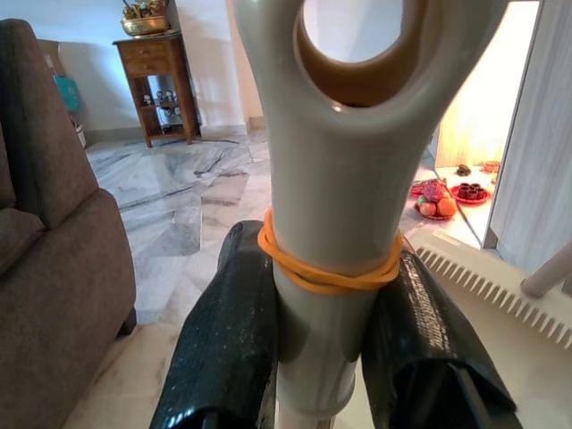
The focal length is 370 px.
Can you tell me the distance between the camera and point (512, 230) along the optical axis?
1076 mm

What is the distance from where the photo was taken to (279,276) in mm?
66

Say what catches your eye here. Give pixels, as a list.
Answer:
- cream dustpan handle [335, 178]

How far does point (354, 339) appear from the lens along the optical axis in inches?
2.96

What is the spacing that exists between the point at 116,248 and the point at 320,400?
3.138 feet

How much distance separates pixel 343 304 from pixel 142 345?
1.143 m

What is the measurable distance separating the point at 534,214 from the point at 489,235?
0.925 ft

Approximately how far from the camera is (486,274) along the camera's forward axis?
0.358m

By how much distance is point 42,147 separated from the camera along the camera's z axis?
800mm

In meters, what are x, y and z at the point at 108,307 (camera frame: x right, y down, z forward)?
(-0.454, 0.240, 0.913)

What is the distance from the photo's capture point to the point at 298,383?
0.282ft

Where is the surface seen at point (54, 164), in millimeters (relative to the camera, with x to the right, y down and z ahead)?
(-526, -109, 812)

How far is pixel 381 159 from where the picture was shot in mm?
74

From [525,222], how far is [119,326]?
1.157 metres

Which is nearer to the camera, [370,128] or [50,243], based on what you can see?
[370,128]

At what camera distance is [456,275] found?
14.70 inches

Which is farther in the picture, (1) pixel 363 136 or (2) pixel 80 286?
(2) pixel 80 286
